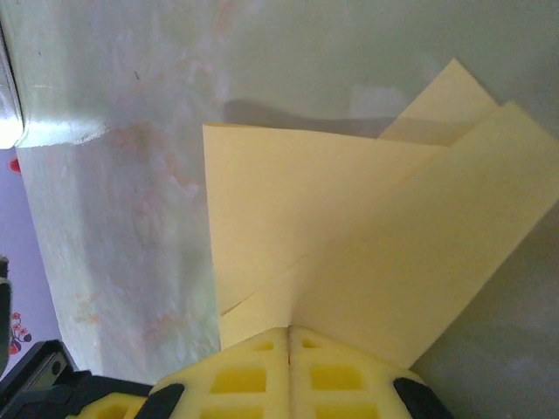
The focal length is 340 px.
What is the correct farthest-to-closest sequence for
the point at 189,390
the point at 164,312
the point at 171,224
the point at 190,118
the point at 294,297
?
the point at 164,312 > the point at 171,224 > the point at 190,118 > the point at 294,297 > the point at 189,390

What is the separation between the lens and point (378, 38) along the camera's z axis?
0.061 m

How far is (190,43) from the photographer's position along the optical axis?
0.105m

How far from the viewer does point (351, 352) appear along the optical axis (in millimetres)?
74

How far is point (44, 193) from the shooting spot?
37.3 centimetres

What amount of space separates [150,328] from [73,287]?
0.219m

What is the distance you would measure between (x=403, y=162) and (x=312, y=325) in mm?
48

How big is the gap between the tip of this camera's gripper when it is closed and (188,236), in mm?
61

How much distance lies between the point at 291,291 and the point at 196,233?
5.1 cm

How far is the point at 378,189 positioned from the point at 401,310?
2.5 centimetres

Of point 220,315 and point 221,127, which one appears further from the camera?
point 220,315

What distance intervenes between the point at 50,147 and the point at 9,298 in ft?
0.770

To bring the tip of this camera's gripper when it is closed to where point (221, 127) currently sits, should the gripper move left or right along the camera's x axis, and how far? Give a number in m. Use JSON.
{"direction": "left", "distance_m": 0.019}

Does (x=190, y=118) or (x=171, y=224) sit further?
(x=171, y=224)

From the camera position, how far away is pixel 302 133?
0.251 ft

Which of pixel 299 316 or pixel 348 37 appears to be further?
pixel 299 316

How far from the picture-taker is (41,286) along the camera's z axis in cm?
57.7

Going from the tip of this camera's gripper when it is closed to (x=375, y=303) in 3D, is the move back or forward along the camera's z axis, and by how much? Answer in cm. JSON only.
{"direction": "back", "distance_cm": 2.1}

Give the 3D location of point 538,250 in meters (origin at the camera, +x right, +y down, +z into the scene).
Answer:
(0.038, 0.006, 0.050)

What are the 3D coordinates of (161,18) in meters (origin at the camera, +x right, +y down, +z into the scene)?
(-0.041, -0.065, 0.115)

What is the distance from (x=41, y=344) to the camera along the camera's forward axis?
161 millimetres

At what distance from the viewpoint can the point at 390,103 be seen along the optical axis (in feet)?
0.203

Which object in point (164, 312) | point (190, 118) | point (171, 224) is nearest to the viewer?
point (190, 118)

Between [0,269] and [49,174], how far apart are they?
10.22 inches

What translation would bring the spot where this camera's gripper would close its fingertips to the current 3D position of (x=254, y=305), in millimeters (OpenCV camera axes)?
(-10, -7, 12)

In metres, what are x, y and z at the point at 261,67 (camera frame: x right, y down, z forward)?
(-0.005, -0.035, 0.084)

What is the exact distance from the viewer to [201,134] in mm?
111
